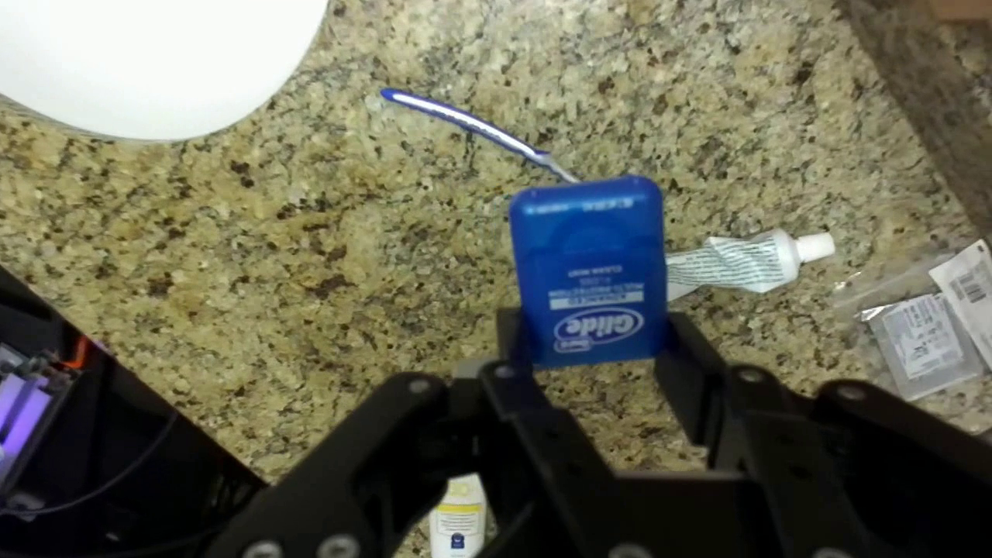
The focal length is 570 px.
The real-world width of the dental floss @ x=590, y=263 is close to 1.6 inches.
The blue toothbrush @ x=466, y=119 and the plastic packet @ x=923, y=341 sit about 14.3 inches from each other.
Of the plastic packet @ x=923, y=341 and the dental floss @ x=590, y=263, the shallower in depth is the dental floss.
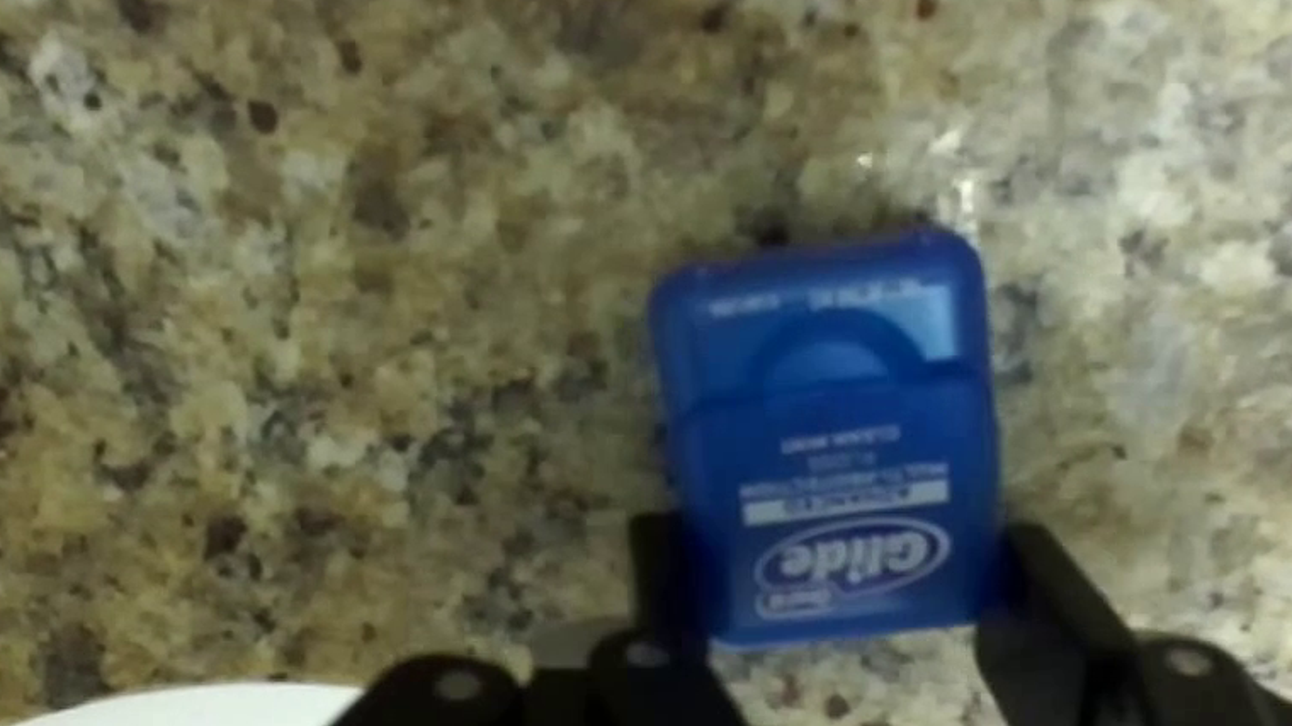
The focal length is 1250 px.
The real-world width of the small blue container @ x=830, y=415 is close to 1.5 inches.
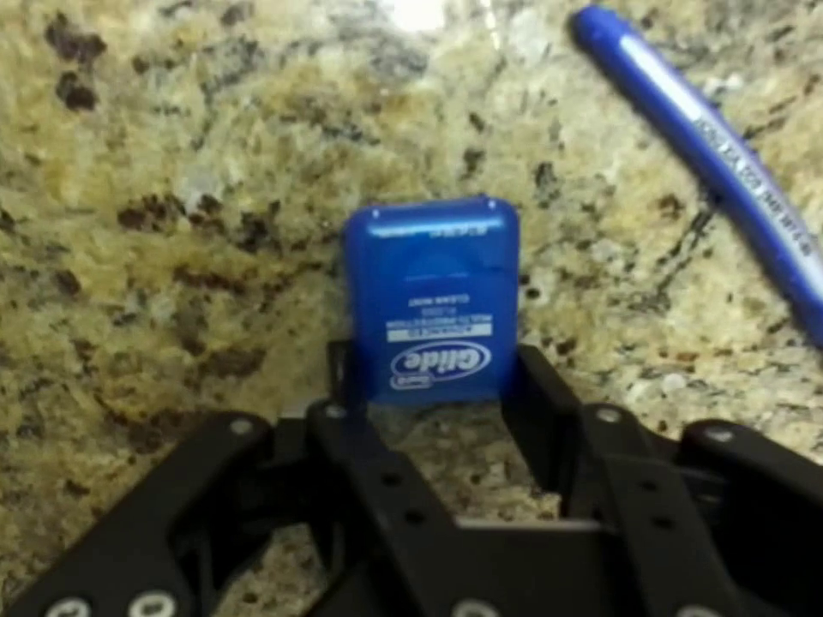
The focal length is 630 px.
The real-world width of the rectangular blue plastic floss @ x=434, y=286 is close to 1.6 inches.
